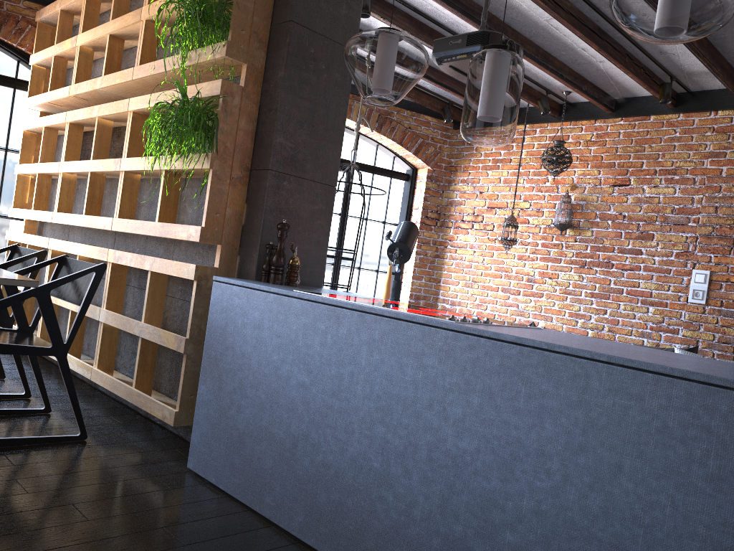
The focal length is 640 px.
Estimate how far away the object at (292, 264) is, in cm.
283.5
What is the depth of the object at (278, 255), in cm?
276.0
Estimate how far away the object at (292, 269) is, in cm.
289.6
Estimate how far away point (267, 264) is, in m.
2.79
